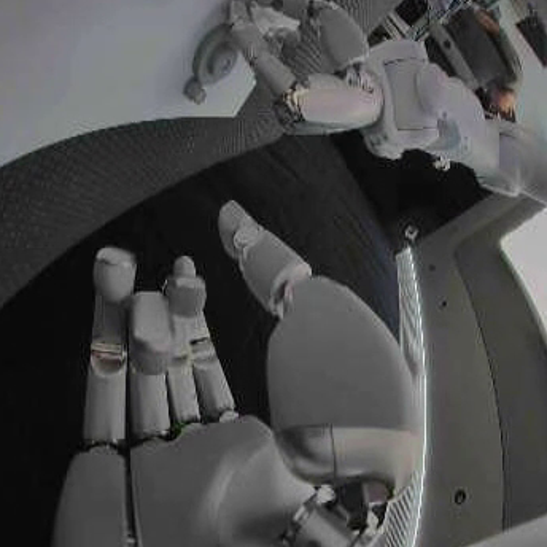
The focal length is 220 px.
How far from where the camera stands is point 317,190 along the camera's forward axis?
5.536 feet

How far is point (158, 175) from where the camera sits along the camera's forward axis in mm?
296

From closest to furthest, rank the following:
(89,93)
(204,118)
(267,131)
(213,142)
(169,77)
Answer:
(89,93)
(169,77)
(204,118)
(213,142)
(267,131)

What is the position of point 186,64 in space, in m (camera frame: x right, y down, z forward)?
(-0.081, -0.176, 0.171)

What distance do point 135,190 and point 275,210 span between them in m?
0.975

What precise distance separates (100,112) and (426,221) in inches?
131.07

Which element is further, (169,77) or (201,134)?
(201,134)

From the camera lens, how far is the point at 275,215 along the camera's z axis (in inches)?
46.83

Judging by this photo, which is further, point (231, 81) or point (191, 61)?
point (231, 81)

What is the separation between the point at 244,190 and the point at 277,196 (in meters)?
0.259

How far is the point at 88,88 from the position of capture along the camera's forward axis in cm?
9.8

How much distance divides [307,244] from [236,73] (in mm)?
1113

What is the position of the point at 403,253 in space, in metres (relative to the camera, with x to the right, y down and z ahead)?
(1.923, -0.259, 2.907)

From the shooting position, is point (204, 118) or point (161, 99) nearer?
point (161, 99)

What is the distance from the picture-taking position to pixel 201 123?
0.954 feet

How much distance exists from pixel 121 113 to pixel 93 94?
0.042m

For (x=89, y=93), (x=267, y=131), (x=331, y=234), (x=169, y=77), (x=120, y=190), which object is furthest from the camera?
(x=331, y=234)

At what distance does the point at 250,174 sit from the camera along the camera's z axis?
1.146m

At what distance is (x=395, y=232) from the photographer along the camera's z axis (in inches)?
112.13

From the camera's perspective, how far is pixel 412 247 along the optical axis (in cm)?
281.3

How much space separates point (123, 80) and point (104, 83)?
18mm

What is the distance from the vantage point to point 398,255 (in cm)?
294.5

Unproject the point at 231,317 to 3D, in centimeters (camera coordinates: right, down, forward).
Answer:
(-15.6, 13.1, 78.3)
